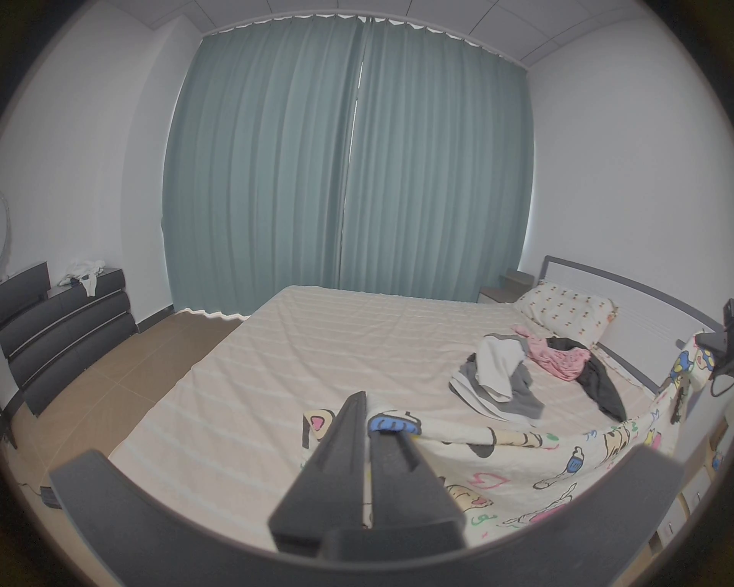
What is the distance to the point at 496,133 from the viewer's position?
1.217 m

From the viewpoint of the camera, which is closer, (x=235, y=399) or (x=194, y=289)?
(x=235, y=399)

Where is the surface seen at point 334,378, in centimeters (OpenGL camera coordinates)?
(-9.3, -24.5, -54.1)

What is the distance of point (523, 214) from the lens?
57.52 inches

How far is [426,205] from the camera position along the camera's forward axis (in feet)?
4.559

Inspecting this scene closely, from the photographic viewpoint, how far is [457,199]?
138.9 cm

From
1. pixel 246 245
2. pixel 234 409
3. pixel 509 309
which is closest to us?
pixel 234 409

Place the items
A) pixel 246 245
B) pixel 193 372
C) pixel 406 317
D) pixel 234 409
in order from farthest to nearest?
pixel 246 245 > pixel 406 317 > pixel 193 372 > pixel 234 409

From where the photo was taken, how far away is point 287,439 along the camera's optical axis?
33.7 centimetres

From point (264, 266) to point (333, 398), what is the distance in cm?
132.1

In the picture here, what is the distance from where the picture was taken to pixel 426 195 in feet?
4.475

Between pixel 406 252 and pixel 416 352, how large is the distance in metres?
0.952

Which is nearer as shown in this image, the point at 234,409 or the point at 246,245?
the point at 234,409

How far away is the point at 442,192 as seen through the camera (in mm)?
1355

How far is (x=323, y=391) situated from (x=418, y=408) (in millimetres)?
251

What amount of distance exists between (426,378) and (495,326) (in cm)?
66.6

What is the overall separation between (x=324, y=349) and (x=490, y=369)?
53.4cm

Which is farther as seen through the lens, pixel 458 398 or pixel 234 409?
pixel 458 398

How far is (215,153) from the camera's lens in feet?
3.670

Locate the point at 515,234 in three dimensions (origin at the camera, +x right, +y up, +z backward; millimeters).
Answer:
(1393, 549, -1540)

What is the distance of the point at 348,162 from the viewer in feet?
4.082

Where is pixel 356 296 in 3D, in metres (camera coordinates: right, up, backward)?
(-0.064, -0.020, -1.244)

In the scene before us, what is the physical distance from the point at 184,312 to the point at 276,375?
182.6cm
